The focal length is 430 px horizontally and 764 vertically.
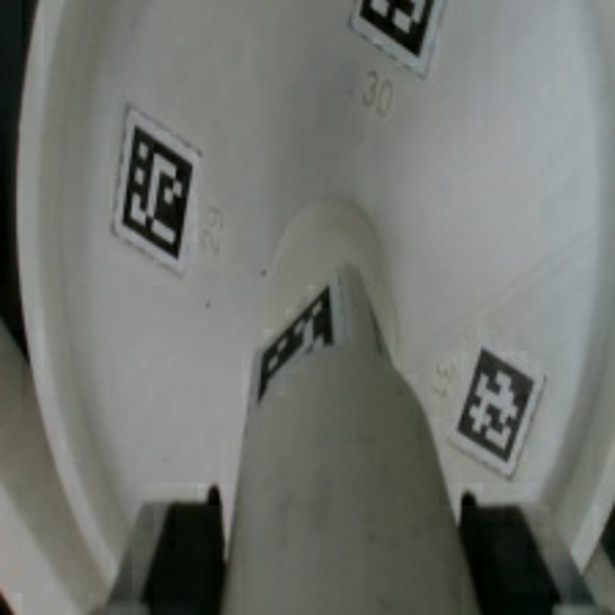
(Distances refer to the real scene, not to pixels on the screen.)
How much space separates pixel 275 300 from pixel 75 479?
7.9 cm

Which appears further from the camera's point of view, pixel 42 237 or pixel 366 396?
pixel 42 237

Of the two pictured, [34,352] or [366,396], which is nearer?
[366,396]

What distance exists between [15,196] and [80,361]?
0.129ft

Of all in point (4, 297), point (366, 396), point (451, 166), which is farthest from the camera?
point (4, 297)

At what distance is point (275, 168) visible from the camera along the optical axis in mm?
140

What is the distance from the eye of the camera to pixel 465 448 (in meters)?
0.15

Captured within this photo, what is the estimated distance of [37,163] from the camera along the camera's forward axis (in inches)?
5.19

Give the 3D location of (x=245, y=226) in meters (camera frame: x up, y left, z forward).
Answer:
(0.014, 0.022, 0.144)

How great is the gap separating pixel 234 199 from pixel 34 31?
0.06 meters

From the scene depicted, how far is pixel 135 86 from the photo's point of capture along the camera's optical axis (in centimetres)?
13.7

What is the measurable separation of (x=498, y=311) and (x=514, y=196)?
22 millimetres

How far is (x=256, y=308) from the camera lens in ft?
0.49

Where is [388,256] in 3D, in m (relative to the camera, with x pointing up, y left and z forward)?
(0.009, -0.025, 0.143)

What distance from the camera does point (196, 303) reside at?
15.0 centimetres

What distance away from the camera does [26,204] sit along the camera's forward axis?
133 mm

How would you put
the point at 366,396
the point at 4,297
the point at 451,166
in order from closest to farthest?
the point at 366,396
the point at 451,166
the point at 4,297

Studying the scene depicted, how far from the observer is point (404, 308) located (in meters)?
0.15

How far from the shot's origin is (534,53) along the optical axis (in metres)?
0.13

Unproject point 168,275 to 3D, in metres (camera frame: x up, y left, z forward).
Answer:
(0.005, 0.049, 0.148)

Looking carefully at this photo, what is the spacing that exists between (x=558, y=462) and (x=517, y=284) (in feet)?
0.13

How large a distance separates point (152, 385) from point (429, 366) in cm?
9.8

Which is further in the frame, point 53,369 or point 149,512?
point 53,369
